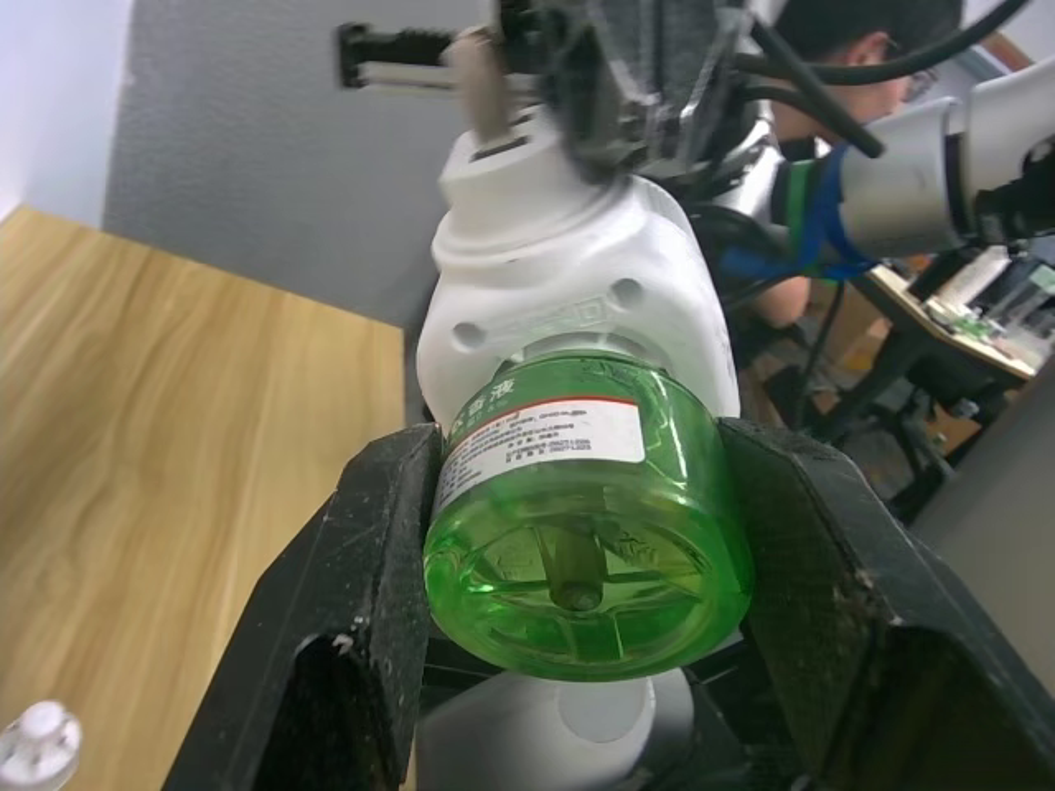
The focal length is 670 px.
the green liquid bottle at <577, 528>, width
37 millimeters
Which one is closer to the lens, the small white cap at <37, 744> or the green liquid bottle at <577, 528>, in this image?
The green liquid bottle
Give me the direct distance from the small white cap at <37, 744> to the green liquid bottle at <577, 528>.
264 millimeters
